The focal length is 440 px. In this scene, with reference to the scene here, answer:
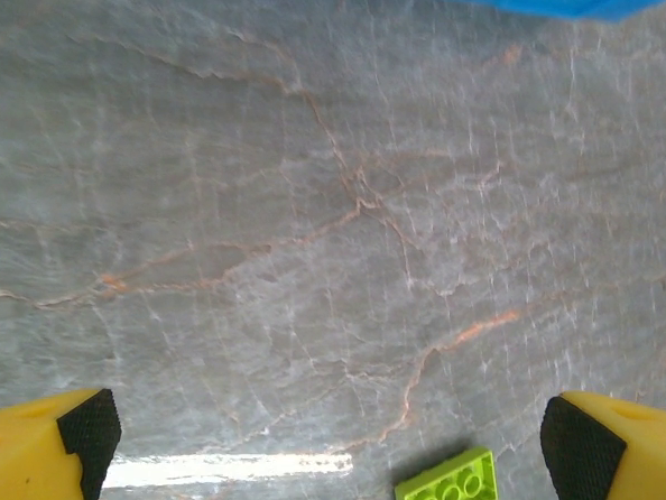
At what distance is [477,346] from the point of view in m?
0.271

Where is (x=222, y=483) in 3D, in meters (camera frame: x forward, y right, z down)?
(0.200, -0.051, 0.107)

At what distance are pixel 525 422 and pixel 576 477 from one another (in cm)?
23.5

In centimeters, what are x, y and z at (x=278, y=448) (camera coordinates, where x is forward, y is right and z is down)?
(21.3, -2.6, 9.6)

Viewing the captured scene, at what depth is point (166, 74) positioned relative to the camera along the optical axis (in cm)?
18.8

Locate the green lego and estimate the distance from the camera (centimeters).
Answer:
[447, 494], 25.2 centimeters

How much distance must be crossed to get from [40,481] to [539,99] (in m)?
0.325

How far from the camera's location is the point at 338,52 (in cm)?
22.7

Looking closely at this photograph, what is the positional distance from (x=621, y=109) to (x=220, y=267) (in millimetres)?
329

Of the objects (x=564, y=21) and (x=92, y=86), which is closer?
(x=92, y=86)

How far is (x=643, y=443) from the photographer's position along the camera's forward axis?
68mm

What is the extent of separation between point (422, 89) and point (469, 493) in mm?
234

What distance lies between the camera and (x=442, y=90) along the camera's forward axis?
0.258m

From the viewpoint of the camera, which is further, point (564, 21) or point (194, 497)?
point (564, 21)

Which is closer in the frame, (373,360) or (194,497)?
(194,497)

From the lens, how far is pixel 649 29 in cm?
35.7

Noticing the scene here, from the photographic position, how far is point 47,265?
0.553 feet

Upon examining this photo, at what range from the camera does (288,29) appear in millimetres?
214
